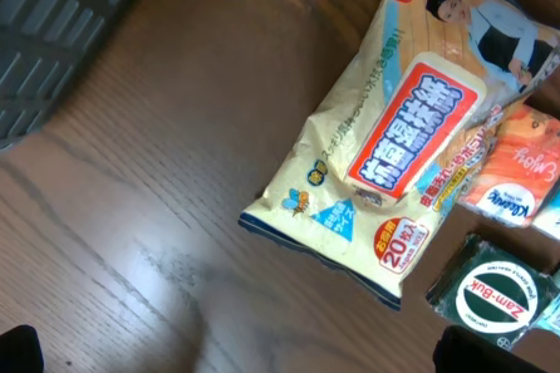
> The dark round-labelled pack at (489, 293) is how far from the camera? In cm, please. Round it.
29 centimeters.
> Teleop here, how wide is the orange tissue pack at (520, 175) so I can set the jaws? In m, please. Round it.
0.05 meters.
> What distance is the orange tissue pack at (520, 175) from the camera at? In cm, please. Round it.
27 centimeters.
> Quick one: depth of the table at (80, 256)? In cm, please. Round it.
34 centimeters.
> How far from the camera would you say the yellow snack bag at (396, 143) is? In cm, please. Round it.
27 centimeters.
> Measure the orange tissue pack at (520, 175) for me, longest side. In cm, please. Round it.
7 centimeters.
